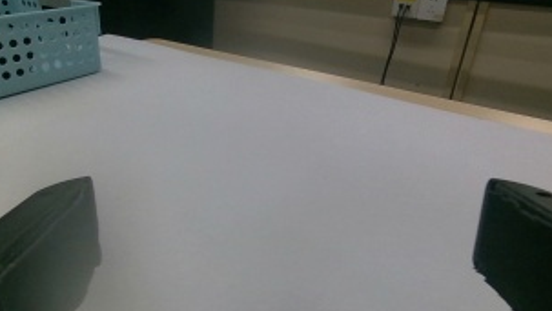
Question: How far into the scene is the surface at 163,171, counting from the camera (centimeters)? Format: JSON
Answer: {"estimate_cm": 29.7}

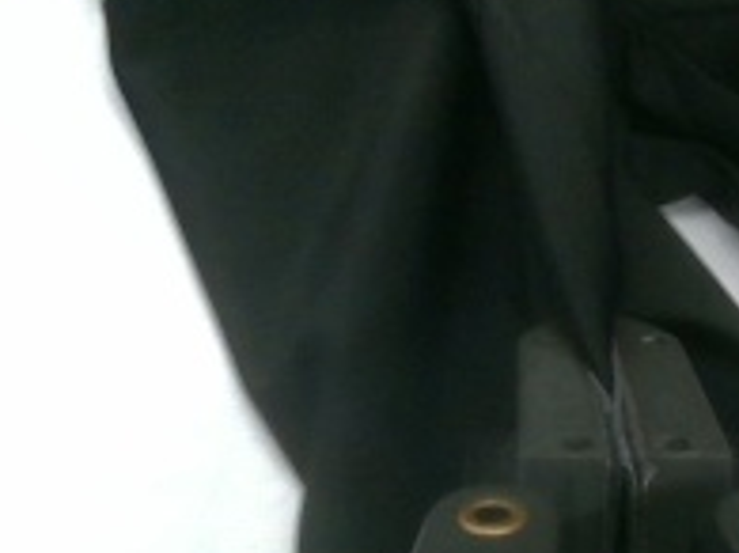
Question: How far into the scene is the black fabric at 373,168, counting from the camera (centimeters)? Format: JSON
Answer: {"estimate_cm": 16.5}

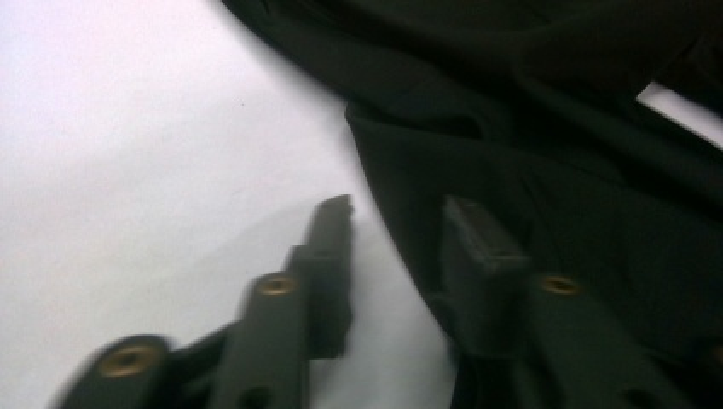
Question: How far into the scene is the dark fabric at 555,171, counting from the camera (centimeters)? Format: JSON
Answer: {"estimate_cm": 12.2}

